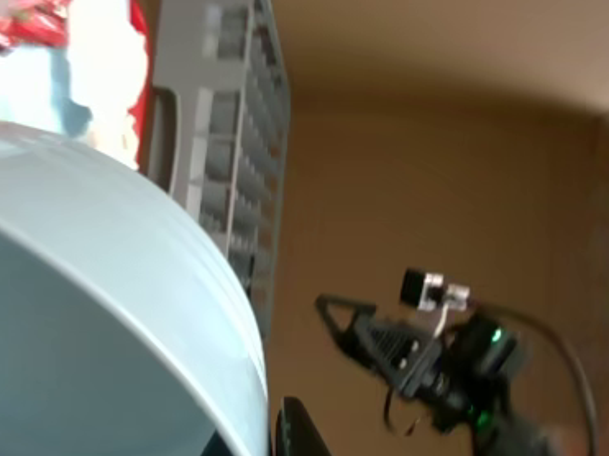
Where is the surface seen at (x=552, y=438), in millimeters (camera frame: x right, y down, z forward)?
(262, 224, 575)

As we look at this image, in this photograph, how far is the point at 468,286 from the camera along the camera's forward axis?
3.599ft

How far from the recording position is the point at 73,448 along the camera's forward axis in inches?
4.99

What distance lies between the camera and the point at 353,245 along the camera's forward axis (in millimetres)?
1125

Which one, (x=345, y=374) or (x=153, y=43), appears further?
(x=345, y=374)

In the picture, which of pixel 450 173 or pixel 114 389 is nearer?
pixel 114 389

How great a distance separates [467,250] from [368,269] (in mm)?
202

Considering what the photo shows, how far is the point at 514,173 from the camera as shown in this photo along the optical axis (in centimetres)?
110.6

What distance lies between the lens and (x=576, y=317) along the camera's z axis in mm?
1063

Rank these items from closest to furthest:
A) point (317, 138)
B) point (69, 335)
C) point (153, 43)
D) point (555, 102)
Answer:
point (69, 335)
point (153, 43)
point (555, 102)
point (317, 138)

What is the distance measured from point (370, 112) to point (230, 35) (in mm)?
611

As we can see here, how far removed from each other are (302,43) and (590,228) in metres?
0.675

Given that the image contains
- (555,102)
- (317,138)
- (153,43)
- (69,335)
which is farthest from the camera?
(317,138)

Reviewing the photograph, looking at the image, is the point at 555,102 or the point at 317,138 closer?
the point at 555,102

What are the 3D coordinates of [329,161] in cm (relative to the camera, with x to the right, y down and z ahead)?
(5.0, -14.1, 114.2)

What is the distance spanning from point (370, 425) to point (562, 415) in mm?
365

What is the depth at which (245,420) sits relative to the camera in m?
0.072

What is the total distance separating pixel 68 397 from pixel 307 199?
1.021m

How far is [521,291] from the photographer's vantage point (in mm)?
1085

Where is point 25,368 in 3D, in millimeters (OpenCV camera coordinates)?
(-67, 34, 123)

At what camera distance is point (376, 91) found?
102.1 cm

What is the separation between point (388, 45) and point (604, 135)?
54.1cm

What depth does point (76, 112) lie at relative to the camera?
0.351 meters
